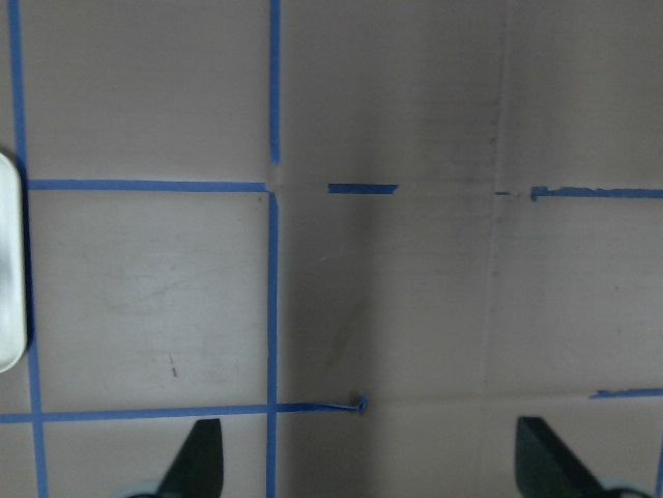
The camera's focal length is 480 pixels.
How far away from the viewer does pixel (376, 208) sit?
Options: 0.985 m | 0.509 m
0.509 m

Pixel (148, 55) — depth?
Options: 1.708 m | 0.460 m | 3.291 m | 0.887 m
0.460 m

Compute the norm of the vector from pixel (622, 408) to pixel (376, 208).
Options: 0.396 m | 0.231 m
0.396 m

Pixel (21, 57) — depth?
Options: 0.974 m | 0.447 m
0.447 m

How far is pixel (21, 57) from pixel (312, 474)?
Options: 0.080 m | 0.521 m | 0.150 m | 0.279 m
0.521 m

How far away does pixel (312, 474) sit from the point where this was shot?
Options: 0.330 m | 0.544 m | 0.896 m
0.544 m

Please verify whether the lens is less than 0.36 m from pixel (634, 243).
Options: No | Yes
No

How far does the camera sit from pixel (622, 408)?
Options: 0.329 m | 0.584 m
0.584 m

